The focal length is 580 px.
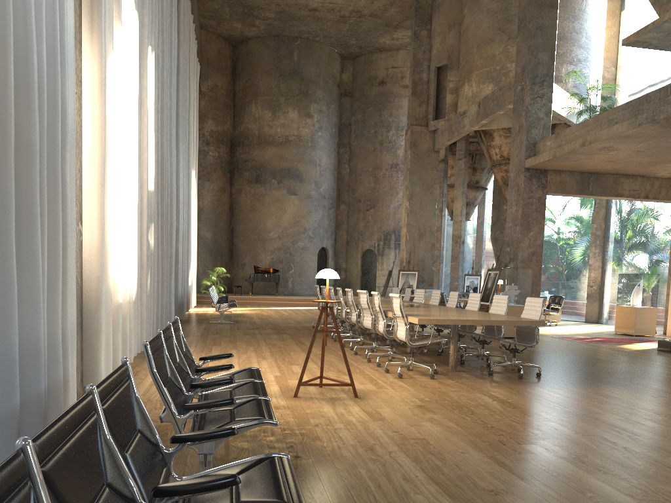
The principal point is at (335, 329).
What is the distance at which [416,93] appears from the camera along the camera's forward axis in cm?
1972

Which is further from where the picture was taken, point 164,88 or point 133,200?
point 164,88

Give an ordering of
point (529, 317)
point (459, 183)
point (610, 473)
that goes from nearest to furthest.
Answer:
point (610, 473)
point (529, 317)
point (459, 183)

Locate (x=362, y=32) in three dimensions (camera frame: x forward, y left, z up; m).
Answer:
(24.29, -1.15, 12.53)

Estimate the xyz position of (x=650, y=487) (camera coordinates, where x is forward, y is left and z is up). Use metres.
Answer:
(3.46, -1.89, -0.95)

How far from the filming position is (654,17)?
22.7 meters

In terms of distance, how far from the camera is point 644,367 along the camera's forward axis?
872 cm

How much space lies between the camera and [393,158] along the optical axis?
86.5ft

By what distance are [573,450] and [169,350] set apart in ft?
9.63

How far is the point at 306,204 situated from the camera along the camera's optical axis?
84.8 ft

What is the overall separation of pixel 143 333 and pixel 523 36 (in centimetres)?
1113

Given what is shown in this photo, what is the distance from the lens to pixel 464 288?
23320 mm

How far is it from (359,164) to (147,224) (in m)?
20.4

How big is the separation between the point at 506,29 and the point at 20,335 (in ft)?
55.0

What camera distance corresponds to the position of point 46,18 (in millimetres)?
3696

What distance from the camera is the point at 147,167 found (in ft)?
26.1

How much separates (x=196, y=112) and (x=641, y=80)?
689 inches

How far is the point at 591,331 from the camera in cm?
1544

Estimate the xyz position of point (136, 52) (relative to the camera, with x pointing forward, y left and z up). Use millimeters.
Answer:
(7207, 2489, 3464)

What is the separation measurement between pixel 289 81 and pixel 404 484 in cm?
2477

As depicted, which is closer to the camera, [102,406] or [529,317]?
[102,406]

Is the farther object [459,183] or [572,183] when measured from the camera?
[459,183]

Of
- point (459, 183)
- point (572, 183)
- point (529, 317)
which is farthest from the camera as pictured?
point (459, 183)
